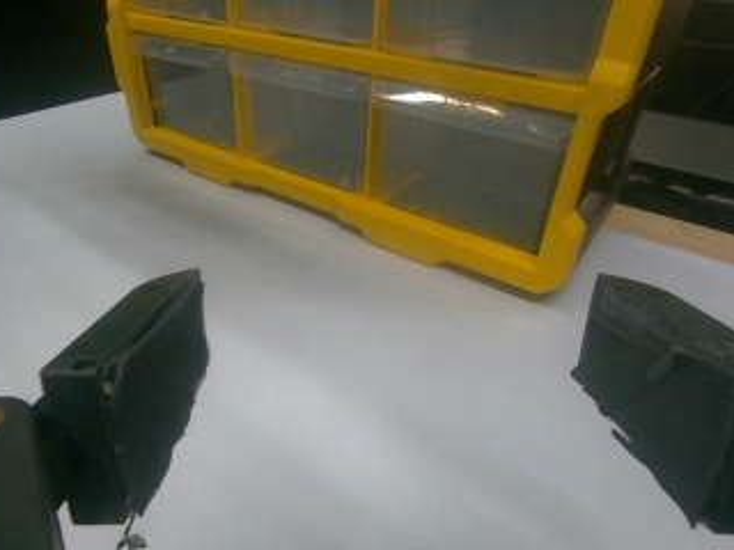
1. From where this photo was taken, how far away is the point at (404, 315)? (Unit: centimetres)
About 28cm
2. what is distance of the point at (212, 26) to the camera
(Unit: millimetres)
About 351mm
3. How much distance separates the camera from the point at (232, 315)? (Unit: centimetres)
About 27cm
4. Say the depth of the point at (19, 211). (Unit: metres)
About 0.36m
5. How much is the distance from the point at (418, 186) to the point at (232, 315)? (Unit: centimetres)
About 14cm
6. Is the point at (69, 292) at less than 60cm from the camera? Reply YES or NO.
YES
